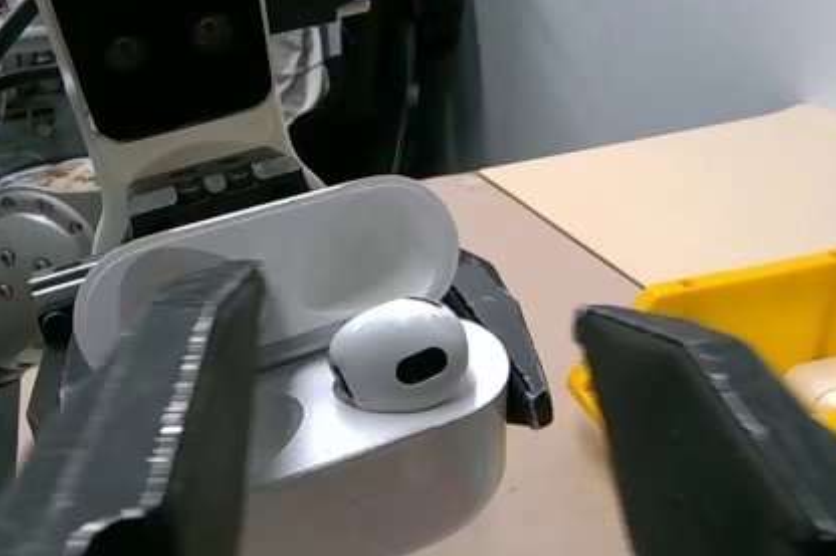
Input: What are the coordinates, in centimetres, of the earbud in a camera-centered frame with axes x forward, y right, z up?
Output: [10.7, 0.4, -1.3]
